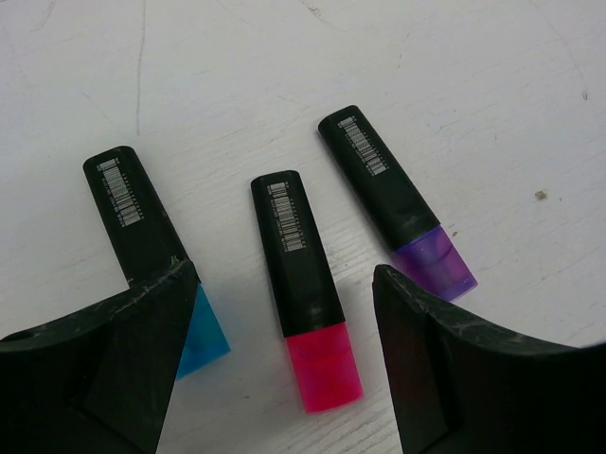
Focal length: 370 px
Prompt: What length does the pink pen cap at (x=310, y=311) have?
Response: 10.4 centimeters.

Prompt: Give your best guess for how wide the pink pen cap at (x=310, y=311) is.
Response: It measures about 2.6 centimeters.

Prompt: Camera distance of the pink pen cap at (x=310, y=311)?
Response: Depth: 15.5 centimeters.

